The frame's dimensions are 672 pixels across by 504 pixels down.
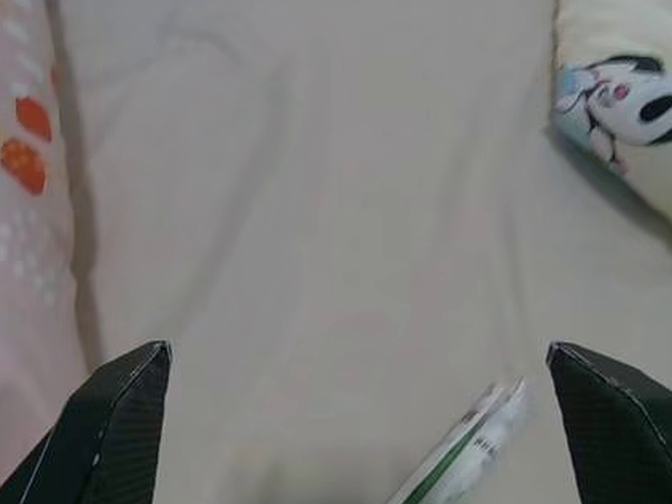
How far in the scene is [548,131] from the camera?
49.4 cm

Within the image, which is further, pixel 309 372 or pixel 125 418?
pixel 309 372

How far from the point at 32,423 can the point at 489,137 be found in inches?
14.38

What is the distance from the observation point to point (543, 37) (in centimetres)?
56.2

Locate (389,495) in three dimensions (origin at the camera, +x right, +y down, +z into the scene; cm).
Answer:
(2.8, 12.8, 33.1)

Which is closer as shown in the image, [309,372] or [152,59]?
[309,372]

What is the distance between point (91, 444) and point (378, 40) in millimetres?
531

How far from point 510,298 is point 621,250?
8.7 centimetres

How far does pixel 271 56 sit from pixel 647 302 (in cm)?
34.8

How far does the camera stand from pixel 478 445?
33.4 centimetres

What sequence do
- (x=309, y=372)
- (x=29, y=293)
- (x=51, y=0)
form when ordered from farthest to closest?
(x=51, y=0) → (x=309, y=372) → (x=29, y=293)

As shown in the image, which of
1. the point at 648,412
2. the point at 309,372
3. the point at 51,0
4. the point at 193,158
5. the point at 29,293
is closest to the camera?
the point at 648,412

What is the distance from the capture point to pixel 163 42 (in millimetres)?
559

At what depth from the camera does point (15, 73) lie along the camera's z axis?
386mm

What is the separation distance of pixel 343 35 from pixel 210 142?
166mm

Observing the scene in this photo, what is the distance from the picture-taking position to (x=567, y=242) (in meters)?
0.433

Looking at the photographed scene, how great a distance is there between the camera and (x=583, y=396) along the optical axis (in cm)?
10.3

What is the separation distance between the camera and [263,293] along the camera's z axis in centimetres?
40.7

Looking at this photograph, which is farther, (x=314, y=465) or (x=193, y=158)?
(x=193, y=158)

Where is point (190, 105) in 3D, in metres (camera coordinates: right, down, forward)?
(-0.116, -0.116, 0.511)

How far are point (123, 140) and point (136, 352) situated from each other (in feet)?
1.368

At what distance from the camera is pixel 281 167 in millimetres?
471

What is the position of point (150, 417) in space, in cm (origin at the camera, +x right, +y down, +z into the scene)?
(-2.9, 2.6, 9.8)
